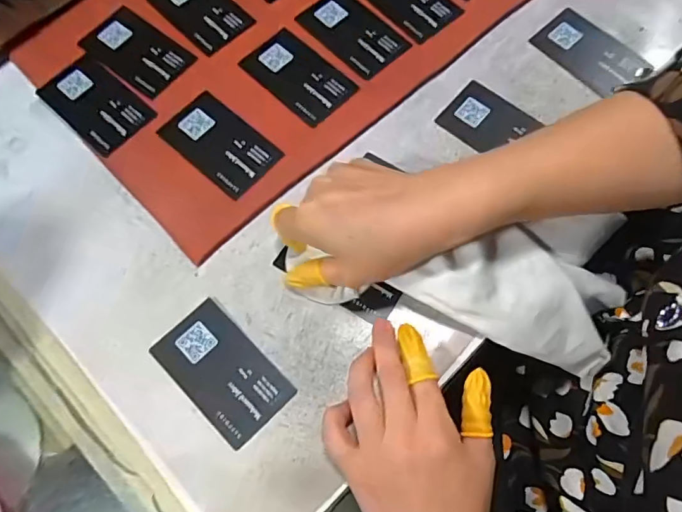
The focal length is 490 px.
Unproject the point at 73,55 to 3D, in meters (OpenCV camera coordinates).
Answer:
(-0.210, -0.158, 0.422)

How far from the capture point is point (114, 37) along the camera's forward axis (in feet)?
1.395

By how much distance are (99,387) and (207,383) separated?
0.069m

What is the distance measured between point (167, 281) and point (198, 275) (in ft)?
0.071

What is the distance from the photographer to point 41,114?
41.1cm

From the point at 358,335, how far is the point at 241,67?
232 mm

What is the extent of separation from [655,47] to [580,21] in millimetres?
62

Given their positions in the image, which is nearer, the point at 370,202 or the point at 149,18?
the point at 370,202

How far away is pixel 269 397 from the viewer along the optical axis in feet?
1.012

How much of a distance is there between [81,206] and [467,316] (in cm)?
28.8

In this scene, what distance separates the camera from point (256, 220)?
0.354 meters

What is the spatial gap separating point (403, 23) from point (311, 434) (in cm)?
31.9

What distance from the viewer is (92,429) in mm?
317

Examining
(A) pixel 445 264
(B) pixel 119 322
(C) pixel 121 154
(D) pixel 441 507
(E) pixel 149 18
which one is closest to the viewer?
(D) pixel 441 507

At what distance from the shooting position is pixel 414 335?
299mm

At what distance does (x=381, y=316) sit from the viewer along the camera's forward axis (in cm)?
31.9

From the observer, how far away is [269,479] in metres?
0.290

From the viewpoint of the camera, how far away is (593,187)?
0.259 metres

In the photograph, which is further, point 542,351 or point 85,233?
point 85,233

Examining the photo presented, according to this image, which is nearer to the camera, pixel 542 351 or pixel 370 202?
pixel 370 202

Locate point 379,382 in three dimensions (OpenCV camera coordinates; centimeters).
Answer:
(2.3, 7.4, 27.9)

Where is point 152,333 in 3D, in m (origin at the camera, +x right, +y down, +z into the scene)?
(-0.122, 0.052, 0.334)

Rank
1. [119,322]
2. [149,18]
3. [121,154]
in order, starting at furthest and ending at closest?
[149,18] > [121,154] > [119,322]
